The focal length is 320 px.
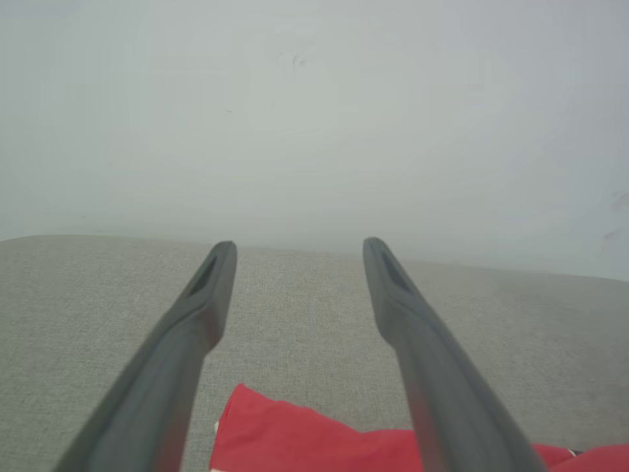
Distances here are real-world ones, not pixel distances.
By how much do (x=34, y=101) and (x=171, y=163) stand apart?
0.236 meters

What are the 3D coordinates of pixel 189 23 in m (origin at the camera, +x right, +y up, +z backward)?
(-0.191, 0.324, -0.472)

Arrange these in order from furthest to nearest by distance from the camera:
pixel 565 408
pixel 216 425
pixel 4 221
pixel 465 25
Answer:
1. pixel 4 221
2. pixel 465 25
3. pixel 565 408
4. pixel 216 425

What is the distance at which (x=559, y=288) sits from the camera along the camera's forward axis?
0.473 m

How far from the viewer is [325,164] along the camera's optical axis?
1.920 ft

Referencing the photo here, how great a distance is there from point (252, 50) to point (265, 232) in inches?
12.65

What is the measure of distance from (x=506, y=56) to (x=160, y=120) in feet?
1.956

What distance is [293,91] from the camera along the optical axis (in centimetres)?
52.5

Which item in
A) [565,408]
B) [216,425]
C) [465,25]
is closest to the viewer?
[216,425]

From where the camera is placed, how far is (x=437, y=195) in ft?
2.062

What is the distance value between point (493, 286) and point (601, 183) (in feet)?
1.418

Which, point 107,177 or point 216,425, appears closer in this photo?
point 216,425

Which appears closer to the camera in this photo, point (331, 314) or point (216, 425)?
point (216, 425)

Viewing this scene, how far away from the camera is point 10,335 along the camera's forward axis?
0.276 metres

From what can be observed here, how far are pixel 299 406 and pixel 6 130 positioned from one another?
0.665 metres

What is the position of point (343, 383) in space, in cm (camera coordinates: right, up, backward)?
(2.5, -12.6, -27.7)

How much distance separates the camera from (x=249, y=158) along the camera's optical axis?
57.3 centimetres

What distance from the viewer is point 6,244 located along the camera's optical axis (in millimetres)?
413

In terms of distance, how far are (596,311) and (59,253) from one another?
713mm

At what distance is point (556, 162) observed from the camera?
61.7cm

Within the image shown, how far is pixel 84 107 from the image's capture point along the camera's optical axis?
0.519 meters

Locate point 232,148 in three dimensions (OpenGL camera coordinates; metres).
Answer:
(-0.144, 0.155, -0.562)
